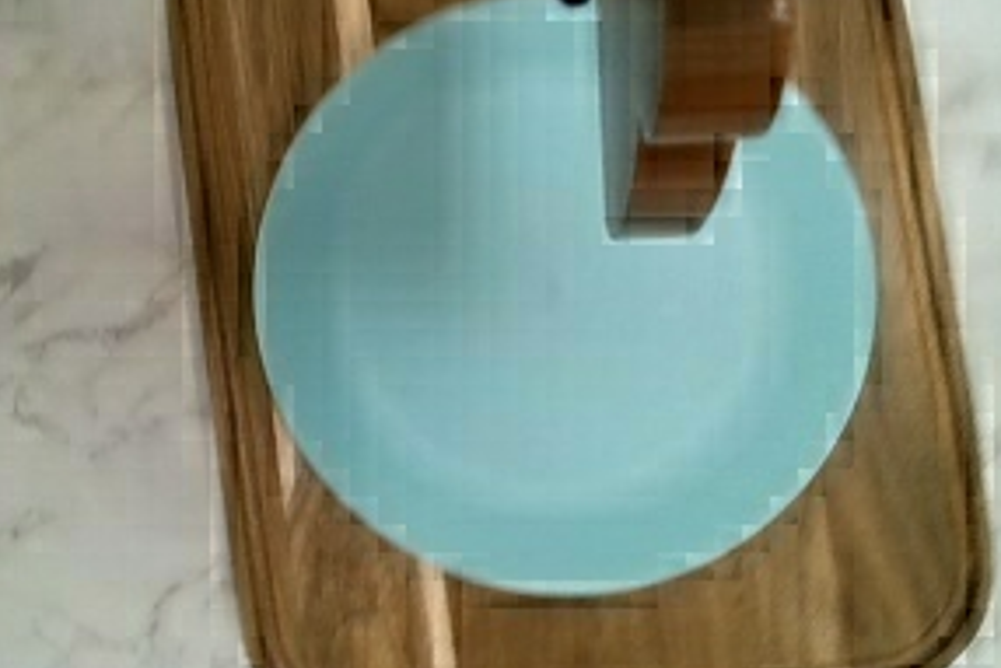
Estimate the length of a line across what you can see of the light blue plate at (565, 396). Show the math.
Real size ≈ 24.9 cm
Edge pixels: (275, 194), (844, 420)
Apparent size = √((844 - 275)² + (420 - 194)²) = 612 px
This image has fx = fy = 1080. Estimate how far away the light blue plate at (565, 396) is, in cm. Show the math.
Distance from the camera = focal length · real size / apparent size = 1080 · 24.9 / 612 = 43.9 cm
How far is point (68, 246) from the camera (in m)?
0.496
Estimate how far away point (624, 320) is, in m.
0.454
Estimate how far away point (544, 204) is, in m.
0.460
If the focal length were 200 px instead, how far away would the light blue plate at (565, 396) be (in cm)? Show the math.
Distance from the camera = focal length · real size / apparent size = 200 · 24.9 / 612 = 8.1 cm
